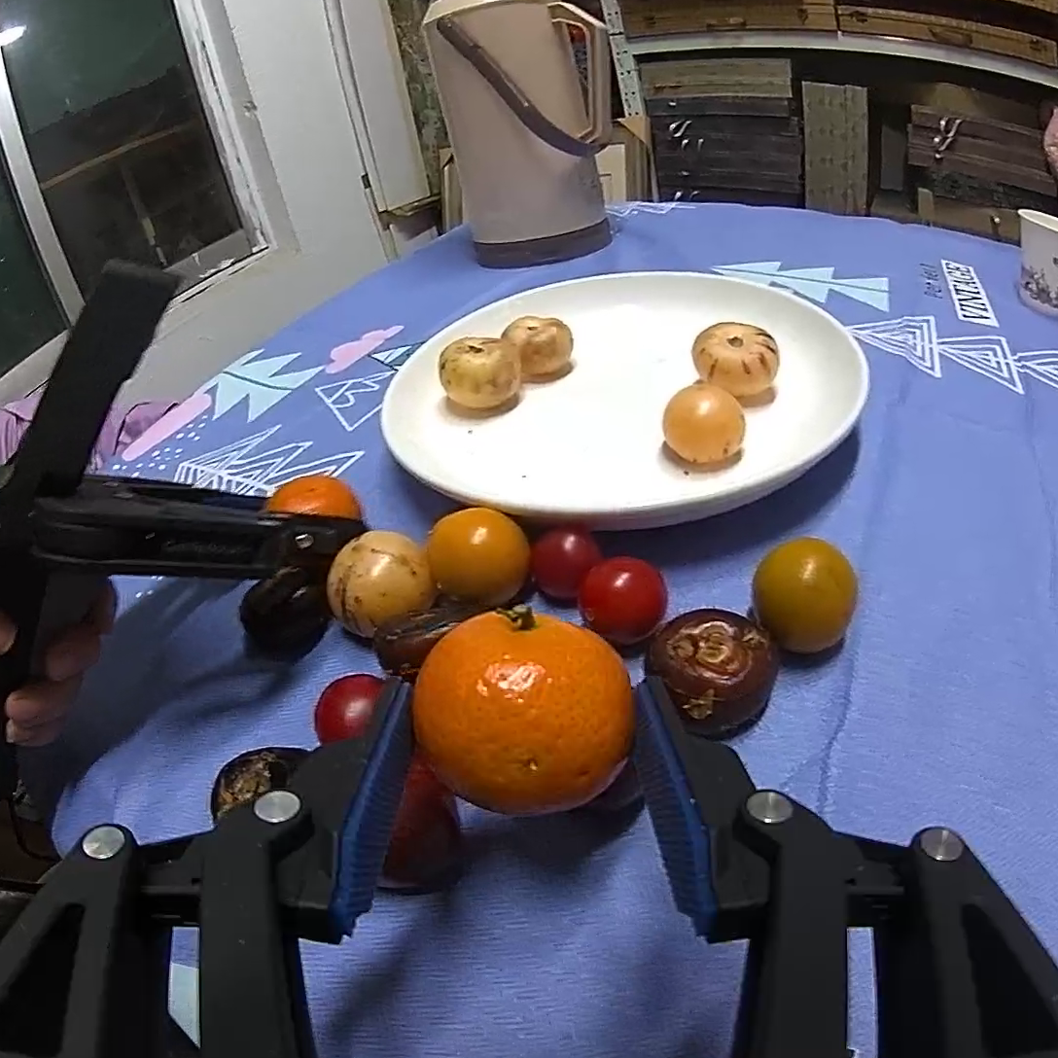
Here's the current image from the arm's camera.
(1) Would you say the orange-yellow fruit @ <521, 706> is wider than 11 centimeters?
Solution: Nope
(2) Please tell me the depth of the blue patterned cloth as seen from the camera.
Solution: ~13.8 centimeters
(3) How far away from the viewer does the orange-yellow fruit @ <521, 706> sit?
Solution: ~10.6 centimeters
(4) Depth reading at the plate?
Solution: ~29.0 centimeters
